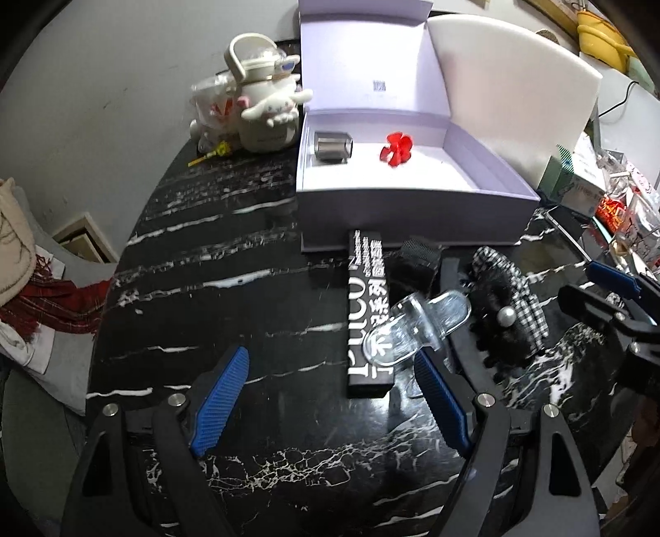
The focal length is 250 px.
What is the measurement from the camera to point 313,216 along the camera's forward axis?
0.183 metres

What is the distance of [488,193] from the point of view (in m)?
0.166

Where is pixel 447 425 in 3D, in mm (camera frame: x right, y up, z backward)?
(43, -52, -73)

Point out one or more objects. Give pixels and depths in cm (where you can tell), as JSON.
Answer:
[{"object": "open lavender box", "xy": [412, 194], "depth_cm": 16.9}, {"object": "clear hair clip", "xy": [416, 330]}, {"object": "black box", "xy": [367, 314], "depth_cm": 14.8}]

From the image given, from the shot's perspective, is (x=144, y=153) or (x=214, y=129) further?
(x=144, y=153)

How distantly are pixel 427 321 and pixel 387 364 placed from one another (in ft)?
0.116

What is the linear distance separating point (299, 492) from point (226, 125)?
1.441 ft

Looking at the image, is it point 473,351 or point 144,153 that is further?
point 144,153

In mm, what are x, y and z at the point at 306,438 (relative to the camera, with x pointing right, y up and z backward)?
(-13, -89, -122)

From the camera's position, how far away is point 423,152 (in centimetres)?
32.6

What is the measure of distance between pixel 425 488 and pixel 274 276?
0.182 m

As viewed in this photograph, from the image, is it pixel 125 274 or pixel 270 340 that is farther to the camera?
pixel 125 274

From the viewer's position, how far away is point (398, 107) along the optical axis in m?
0.297

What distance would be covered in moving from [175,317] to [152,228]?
0.498ft

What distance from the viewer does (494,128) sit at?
262mm

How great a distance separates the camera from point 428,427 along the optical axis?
0.399 ft

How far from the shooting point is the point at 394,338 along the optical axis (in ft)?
0.450

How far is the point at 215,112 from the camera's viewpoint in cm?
29.6
